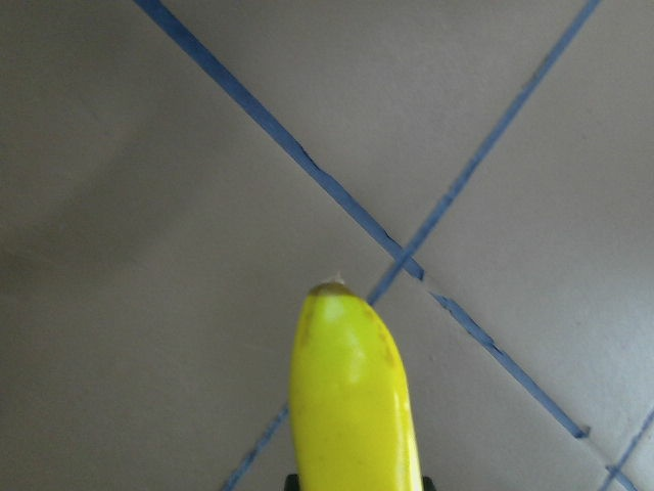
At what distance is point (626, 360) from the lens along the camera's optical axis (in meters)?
0.493

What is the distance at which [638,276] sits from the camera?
0.472m

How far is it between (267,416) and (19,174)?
21.3 centimetres

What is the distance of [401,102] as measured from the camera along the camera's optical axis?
12.76 inches

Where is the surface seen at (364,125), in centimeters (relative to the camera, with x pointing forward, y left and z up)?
(31.7, -2.4, 8.2)

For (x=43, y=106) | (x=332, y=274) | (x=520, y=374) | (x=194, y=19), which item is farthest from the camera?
(x=520, y=374)

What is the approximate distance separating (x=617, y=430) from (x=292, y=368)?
1.668ft

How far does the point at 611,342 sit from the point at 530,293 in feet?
0.445

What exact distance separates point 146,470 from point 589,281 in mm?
401

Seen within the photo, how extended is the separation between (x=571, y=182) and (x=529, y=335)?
138 mm

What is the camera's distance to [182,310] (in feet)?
0.960

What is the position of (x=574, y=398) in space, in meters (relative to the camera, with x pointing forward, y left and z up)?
(0.469, -0.245, -0.149)

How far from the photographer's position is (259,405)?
12.89 inches

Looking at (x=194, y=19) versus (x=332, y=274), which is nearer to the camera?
(x=194, y=19)

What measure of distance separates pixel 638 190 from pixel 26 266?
0.496 m

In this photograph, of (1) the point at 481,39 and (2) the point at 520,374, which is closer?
(1) the point at 481,39

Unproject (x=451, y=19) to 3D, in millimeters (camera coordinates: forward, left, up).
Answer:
(327, -85, 157)

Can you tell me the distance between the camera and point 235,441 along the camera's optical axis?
1.068ft

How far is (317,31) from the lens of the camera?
0.955 feet

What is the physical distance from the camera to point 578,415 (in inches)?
18.79

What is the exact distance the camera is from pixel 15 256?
250 mm

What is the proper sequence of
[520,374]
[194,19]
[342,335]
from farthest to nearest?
[520,374], [194,19], [342,335]

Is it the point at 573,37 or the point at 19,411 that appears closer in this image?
the point at 19,411
